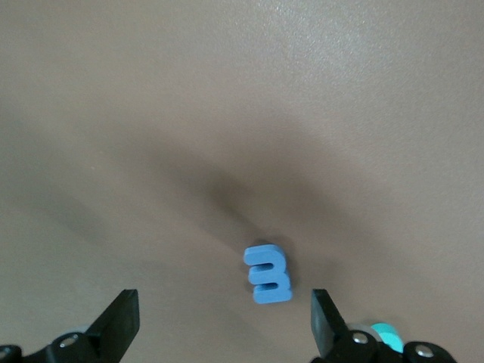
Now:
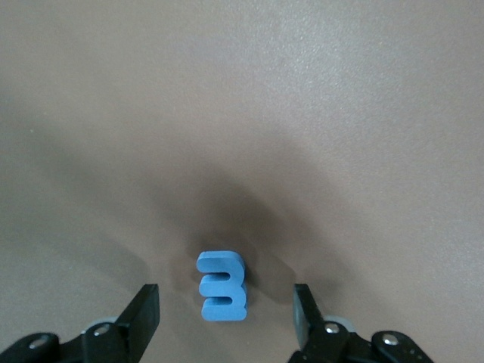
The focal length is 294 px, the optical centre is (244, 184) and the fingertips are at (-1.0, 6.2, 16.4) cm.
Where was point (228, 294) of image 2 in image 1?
[274, 280]
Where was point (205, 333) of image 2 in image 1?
[258, 313]
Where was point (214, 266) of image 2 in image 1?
[259, 259]
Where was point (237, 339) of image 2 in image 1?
[287, 316]
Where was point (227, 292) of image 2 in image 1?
[273, 279]
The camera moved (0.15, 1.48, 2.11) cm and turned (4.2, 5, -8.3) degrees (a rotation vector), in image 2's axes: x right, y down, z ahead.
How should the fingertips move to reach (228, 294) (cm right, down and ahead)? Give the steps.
In image 1: (274, 280)
Lens distortion: small
Corrected for the turn = (274, 280) rotated by (-4.2, -5, 8.3) degrees = (233, 306)
Parallax in y = 306 - 294 = 12 px
Pixels from centre = 306 - 184 = 122 px
Depth = (focal length * move down - pixels from centre * move ahead) / parallax = (294 * 1.48 - 122 * 2.11) / 12 = (435.12 - 257.42) / 12 = 177.7 / 12 = 14.8 cm
Right of the camera = (x - centre x) * depth / focal length = (228 - 244) * 14.8 / 294 = -0.8 cm
Down from the camera = (y - centre y) * depth / focal length = (294 - 184) * 14.8 / 294 = 5.5 cm
Offset = (right, down, depth) - fingertips = (-0.8, 5.5, 14.8) - (-1.0, 6.2, 16.4) = (0.2, -0.7, -1.6) cm
Is that point where the fingertips would close? yes
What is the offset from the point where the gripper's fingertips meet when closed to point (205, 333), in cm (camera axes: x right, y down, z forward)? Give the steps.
In image 1: (258, 313)
Lens distortion: small
Corrected for the turn = (258, 313) rotated by (-4.2, -5, 8.3) degrees = (211, 339)
Parallax in x = 211 - 205 = 6 px, too small to triangulate
Depth by eye ≈ 16.2 cm
Right of the camera = (x - centre x) * depth / focal length = (205 - 244) * 16.2 / 294 = -2.1 cm
Down from the camera = (y - centre y) * depth / focal length = (333 - 184) * 16.2 / 294 = 8.2 cm
Offset = (right, down, depth) - fingertips = (-2.1, 8.2, 16.2) - (-1.0, 6.2, 16.4) = (-1.1, 2.0, -0.2) cm
Is that point where the fingertips would close? no
